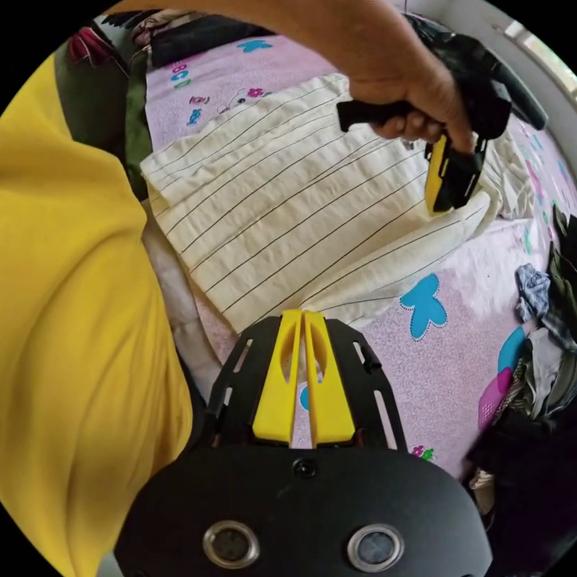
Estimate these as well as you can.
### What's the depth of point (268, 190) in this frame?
21.4 centimetres from the camera.

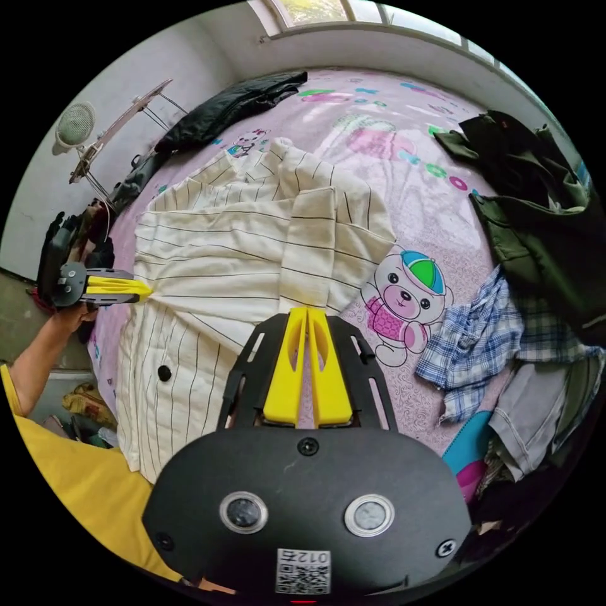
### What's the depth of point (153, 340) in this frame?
22.6 centimetres from the camera.

